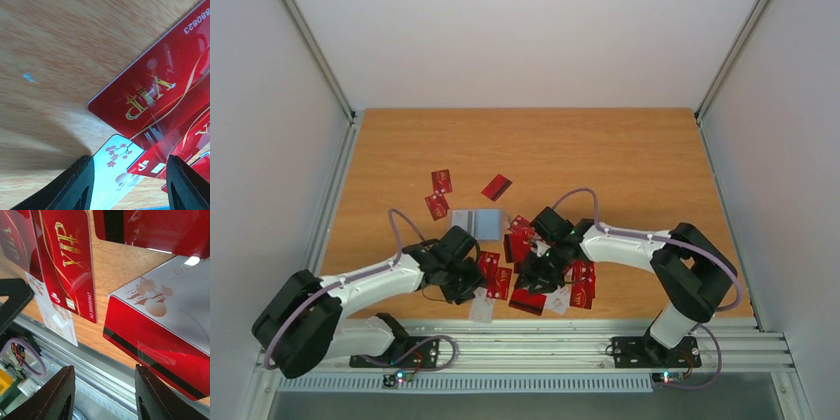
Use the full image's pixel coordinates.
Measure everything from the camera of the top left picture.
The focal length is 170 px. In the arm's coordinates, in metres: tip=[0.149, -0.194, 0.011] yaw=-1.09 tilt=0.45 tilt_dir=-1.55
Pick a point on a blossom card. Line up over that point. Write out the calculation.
Blossom card: pixel (114, 175)
Spot straight below the gripper: (124, 151)
Gap right in the picture ≈ -0.007 m
Gap up in the picture ≈ -0.022 m
Picture right, in the arm's axes = (cos(yaw), sin(yaw)) = (cos(-1.09), sin(-1.09)) = (0.462, -0.887)
Picture up, in the arm's axes = (-sin(yaw), cos(yaw)) = (0.887, 0.462)
Move = gap right * picture right + gap up * picture up = -0.007 * (0.462, -0.887) + (-0.022) * (0.887, 0.462) = (-0.023, -0.004) m
Goal = tip + move = (0.149, -0.194) + (-0.023, -0.004) = (0.126, -0.198) m
Distance to move = sqrt((-0.023)^2 + (-0.004)^2) = 0.023 m
Already lined up (within 0.02 m)? 0.023 >= 0.02, so no
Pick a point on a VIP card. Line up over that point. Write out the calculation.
VIP card: pixel (174, 82)
Spot straight below the gripper: (124, 151)
Gap right in the picture ≈ 0.027 m
Gap up in the picture ≈ 0.041 m
Picture right, in the arm's axes = (cos(yaw), sin(yaw)) = (cos(-1.09), sin(-1.09)) = (0.462, -0.887)
Picture up, in the arm's axes = (-sin(yaw), cos(yaw)) = (0.887, 0.462)
Move = gap right * picture right + gap up * picture up = 0.027 * (0.462, -0.887) + 0.041 * (0.887, 0.462) = (0.049, -0.005) m
Goal = tip + move = (0.149, -0.194) + (0.049, -0.005) = (0.198, -0.199) m
Distance to move = sqrt(0.049^2 + (-0.005)^2) = 0.049 m
Already lined up (within 0.02 m)? 0.049 >= 0.02, so no
